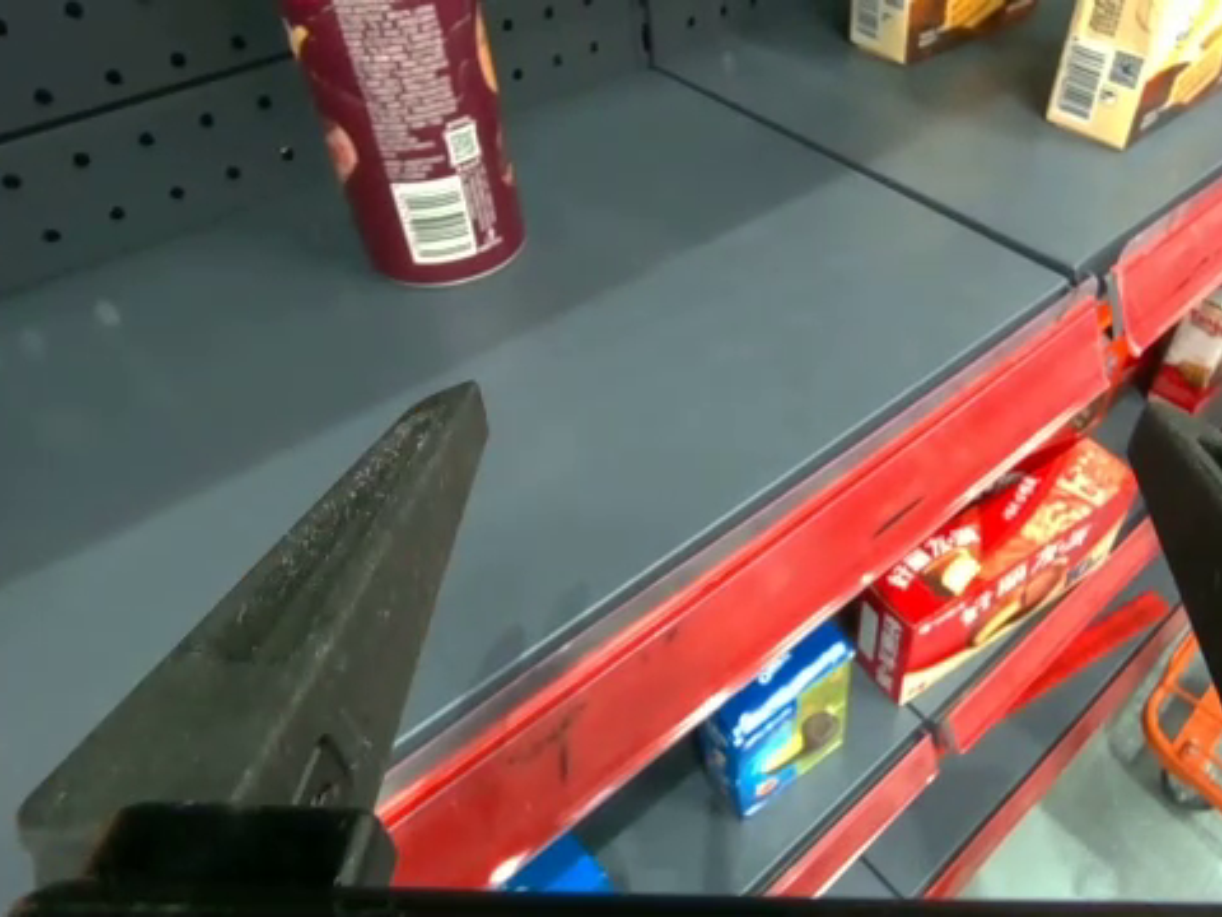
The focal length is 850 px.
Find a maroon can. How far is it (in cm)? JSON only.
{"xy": [393, 54], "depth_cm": 27.3}
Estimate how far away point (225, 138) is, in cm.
36.8
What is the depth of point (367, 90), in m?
0.280
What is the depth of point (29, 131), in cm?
32.6
